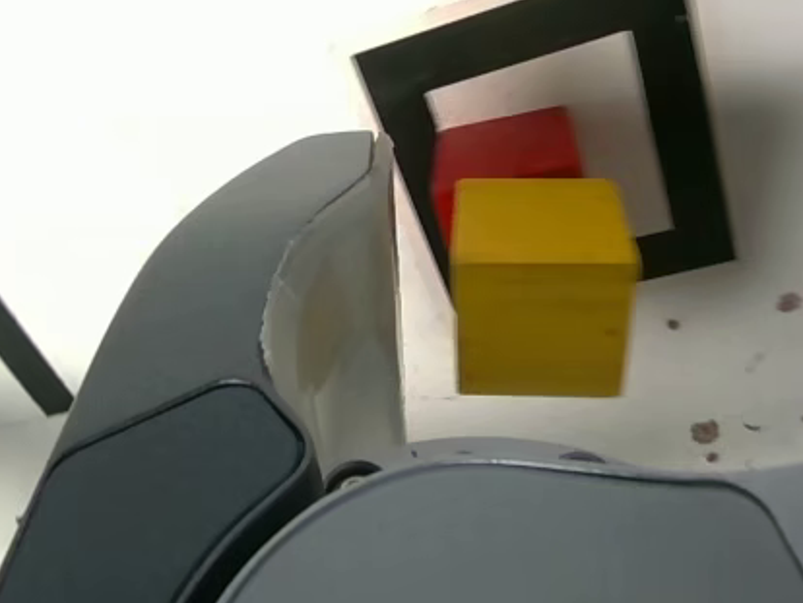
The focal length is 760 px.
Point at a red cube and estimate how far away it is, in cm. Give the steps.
Location: (532, 142)
Endpoints: (431, 191), (577, 149)
Size in the image = √((577 − 431)² + (191 − 149)²) = 152 px
Physical size ≈ 4.1 cm
Distance = focal length × physical size / size in the image = 760 × 4.1 / 152 = 20.5 cm
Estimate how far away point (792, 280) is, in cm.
25.3
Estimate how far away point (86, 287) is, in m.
0.289
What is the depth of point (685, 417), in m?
0.289
